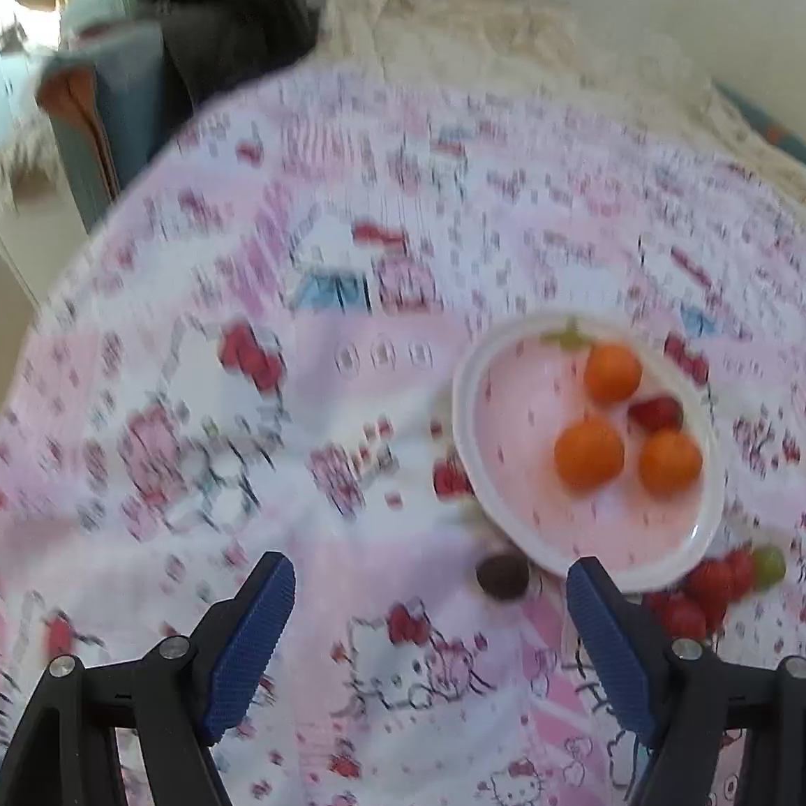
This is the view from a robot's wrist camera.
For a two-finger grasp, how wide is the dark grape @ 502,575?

2.6 cm

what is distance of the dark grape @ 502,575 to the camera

20.0 cm

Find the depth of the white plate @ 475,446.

23.5 cm

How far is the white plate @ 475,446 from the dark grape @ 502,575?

7.2 cm

